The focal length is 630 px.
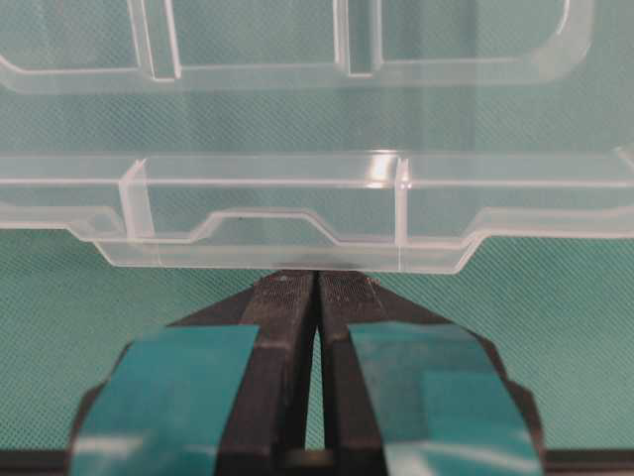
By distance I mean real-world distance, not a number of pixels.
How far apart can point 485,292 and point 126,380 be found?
0.128m

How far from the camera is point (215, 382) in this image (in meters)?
0.075

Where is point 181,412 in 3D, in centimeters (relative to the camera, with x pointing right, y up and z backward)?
(-1.4, -2.0, -7.0)

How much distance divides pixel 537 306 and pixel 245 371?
0.420 ft

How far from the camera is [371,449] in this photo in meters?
0.065

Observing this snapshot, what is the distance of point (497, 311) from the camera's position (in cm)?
18.2

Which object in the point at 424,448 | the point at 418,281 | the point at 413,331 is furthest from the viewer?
the point at 418,281

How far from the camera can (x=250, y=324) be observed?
3.62 inches

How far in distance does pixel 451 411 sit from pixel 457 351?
0.013 metres

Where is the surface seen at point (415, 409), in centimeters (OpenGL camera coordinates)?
(1.2, -1.9, -7.0)

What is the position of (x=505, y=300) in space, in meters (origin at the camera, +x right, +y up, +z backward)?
(0.058, -0.019, -0.181)

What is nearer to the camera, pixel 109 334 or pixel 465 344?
pixel 465 344

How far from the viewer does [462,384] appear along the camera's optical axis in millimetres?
74

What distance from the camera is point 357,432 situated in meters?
0.067

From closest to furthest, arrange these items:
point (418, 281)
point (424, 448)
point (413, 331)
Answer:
point (424, 448)
point (413, 331)
point (418, 281)

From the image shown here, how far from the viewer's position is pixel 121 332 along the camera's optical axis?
0.592 ft

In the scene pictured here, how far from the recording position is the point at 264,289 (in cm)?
11.2

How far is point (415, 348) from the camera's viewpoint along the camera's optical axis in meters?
0.082

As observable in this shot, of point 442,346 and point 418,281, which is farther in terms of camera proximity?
point 418,281

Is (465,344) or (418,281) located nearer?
(465,344)

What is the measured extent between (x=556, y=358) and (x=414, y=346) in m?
0.121

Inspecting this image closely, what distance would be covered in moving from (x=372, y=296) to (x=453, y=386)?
3.5cm
